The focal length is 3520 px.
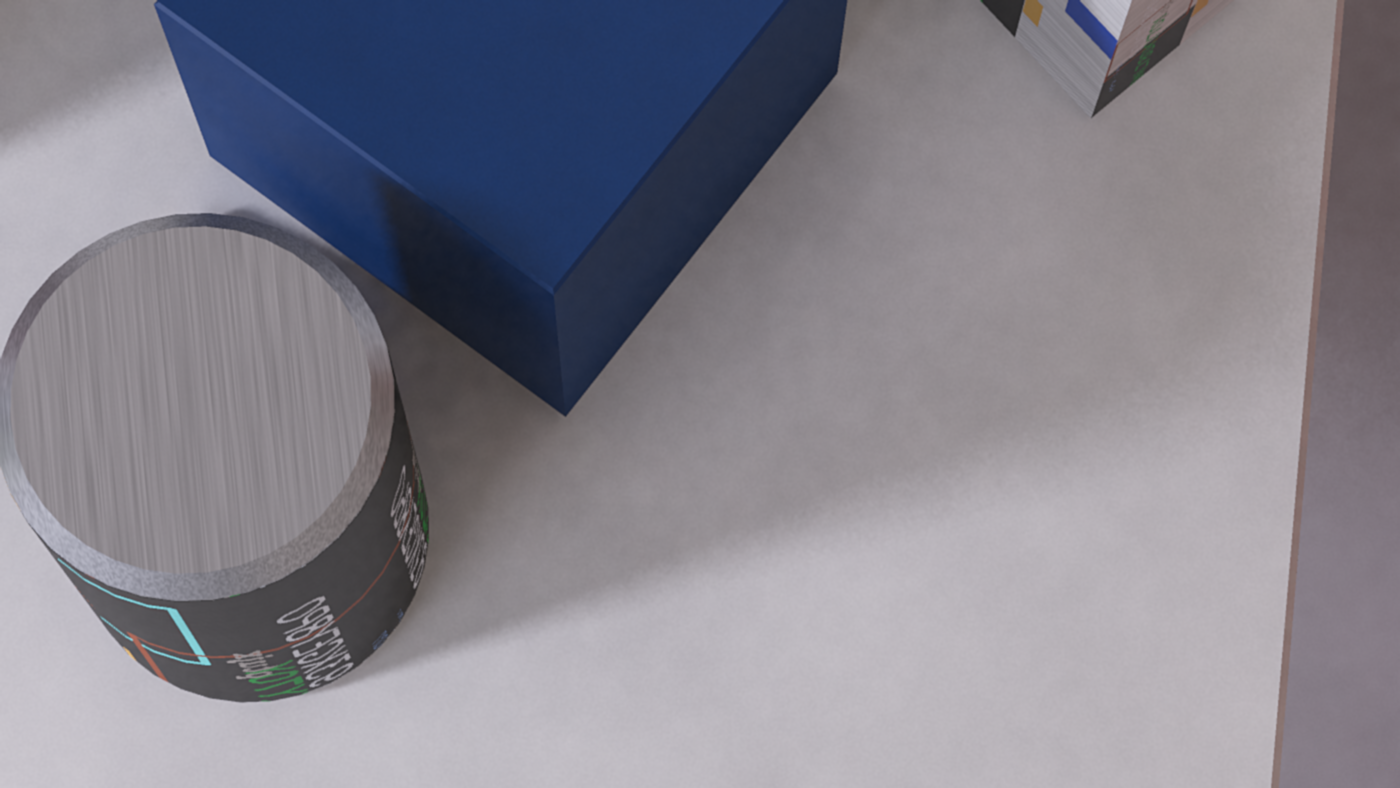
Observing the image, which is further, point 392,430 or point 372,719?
point 372,719

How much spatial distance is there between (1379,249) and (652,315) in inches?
29.51

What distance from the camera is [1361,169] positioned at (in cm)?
146.4

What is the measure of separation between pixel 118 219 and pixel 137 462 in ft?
0.459

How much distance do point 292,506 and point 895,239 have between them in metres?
0.183

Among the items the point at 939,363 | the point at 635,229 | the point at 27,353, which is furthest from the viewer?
the point at 939,363

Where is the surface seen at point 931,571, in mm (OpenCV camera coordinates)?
(49, 38, 751)

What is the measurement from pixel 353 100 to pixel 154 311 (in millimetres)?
62

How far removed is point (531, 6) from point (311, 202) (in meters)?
0.083

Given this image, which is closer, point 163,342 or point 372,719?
point 163,342

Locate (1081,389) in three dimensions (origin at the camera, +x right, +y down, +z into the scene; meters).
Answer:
(0.082, -0.001, 0.762)

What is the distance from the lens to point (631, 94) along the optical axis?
0.683 meters

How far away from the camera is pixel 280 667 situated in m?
0.707

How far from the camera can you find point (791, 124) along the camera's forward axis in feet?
2.530

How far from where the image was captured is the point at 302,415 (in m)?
0.645

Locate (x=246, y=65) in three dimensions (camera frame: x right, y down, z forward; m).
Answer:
(-0.088, -0.064, 0.683)

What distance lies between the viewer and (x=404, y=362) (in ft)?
2.500

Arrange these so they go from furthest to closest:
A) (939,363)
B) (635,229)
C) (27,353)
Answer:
(939,363)
(635,229)
(27,353)

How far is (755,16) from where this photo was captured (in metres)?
0.687

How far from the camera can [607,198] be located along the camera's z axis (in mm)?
677

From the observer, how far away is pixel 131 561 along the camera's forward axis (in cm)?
63.7

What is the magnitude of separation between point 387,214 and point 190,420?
3.19 inches

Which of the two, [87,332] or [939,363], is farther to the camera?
[939,363]
